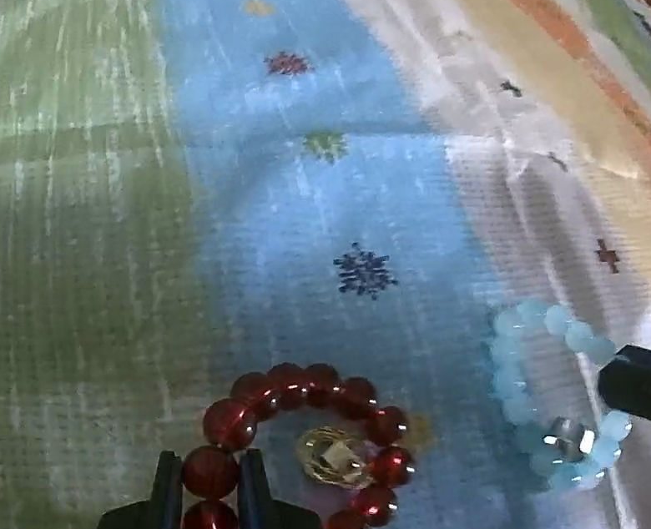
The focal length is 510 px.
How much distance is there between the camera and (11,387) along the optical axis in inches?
4.86

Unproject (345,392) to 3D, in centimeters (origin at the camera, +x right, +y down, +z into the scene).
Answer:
(0.6, 3.6, 14.5)

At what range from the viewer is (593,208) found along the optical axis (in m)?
0.256

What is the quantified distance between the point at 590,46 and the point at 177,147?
0.459 metres

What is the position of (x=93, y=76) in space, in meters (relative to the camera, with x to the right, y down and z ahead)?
(-0.096, -0.086, 0.198)

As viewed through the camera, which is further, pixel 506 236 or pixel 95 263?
pixel 506 236

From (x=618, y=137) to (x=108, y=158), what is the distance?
0.337 meters

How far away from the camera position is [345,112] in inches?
8.99

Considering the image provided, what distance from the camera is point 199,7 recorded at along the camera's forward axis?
245 millimetres

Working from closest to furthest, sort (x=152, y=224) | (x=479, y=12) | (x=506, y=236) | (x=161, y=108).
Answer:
(x=152, y=224) → (x=161, y=108) → (x=506, y=236) → (x=479, y=12)

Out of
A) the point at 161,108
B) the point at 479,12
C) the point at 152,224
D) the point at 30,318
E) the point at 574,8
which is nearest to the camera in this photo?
the point at 30,318

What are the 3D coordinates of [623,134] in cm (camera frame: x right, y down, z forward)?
(22.9, -10.4, 33.3)

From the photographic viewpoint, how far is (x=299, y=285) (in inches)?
6.86

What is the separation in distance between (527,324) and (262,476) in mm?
137

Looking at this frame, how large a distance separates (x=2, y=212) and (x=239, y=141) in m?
0.095

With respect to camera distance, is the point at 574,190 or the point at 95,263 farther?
the point at 574,190

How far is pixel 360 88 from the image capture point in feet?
0.792

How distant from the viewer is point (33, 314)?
13.8cm

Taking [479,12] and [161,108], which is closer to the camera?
[161,108]

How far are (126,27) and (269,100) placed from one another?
8.4cm

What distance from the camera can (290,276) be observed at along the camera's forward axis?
0.574ft

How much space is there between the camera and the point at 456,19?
326mm

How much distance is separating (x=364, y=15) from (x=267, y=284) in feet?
0.660
